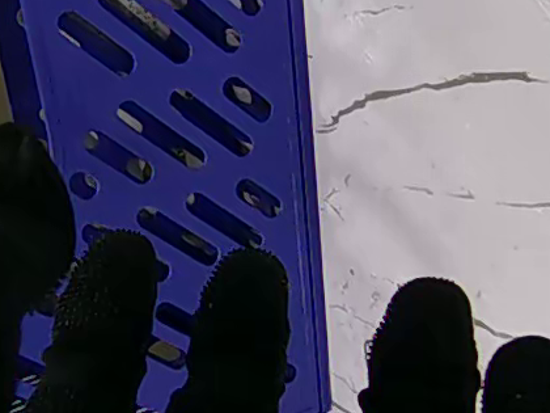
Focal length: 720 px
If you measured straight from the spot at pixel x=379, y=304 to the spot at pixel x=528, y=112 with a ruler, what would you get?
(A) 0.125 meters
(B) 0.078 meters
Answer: A
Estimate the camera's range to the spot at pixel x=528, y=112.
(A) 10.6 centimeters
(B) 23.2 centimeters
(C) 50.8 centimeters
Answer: B
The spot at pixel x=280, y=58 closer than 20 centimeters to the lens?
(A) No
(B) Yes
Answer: A
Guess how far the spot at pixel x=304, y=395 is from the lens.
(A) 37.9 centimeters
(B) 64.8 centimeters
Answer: A
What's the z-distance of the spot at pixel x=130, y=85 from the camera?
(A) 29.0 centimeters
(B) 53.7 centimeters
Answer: A
